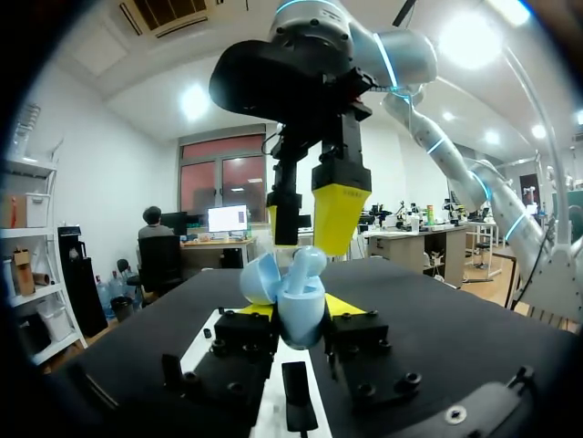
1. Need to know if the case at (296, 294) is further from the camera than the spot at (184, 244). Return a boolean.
False
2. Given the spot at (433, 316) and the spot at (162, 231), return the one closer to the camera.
The spot at (433, 316).
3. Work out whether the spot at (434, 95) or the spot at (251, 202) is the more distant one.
The spot at (251, 202).
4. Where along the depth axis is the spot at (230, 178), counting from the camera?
About 2.90m.
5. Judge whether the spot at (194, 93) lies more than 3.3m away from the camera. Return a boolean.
False
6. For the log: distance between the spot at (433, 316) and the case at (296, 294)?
About 0.28m.
